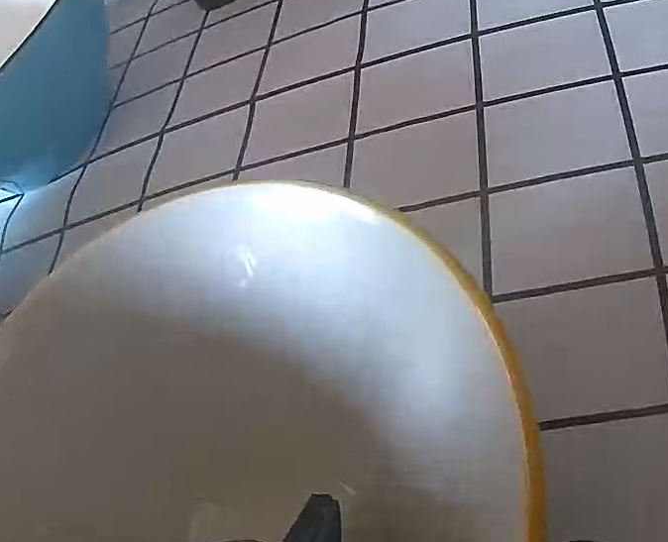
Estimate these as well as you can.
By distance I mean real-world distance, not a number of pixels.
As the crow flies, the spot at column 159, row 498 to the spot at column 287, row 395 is 4 cm.
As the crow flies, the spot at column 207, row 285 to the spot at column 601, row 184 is 12 cm.
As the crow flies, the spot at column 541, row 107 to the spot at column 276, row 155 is 10 cm.
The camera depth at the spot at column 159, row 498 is 17 cm.
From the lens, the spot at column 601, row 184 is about 20 cm away.
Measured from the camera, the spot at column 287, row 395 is 16 cm away.
